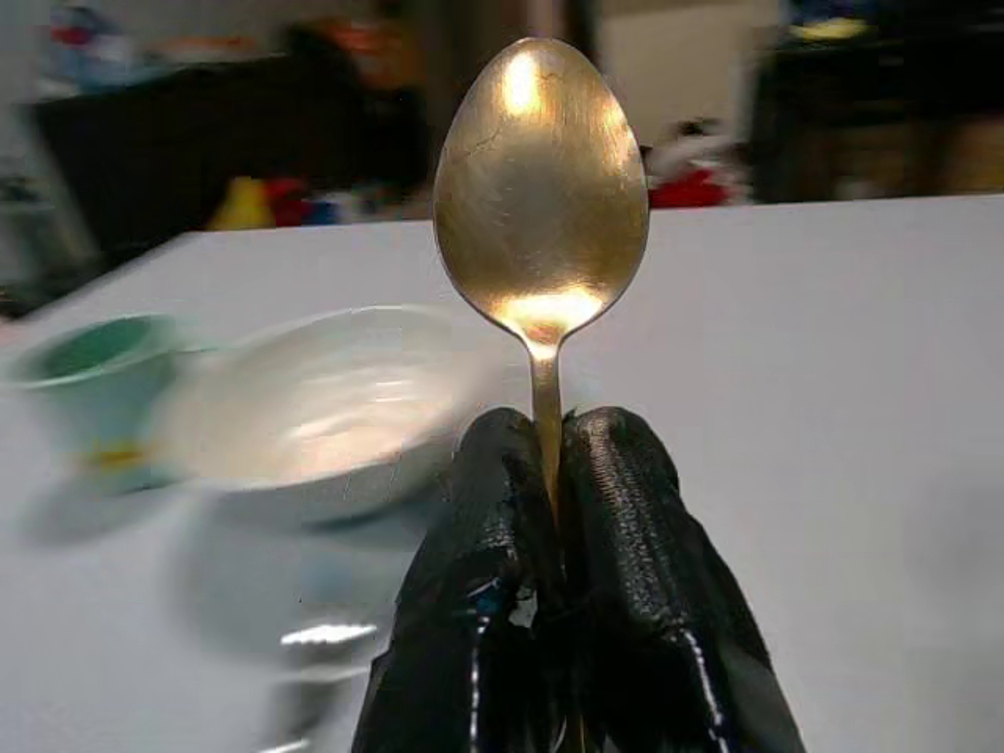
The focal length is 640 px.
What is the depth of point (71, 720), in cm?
24.7
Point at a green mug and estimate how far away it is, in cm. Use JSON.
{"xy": [99, 377], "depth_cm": 32.1}
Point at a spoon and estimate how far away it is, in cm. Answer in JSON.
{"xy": [538, 196], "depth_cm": 12.3}
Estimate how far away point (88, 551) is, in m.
0.330
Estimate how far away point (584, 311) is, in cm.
12.1
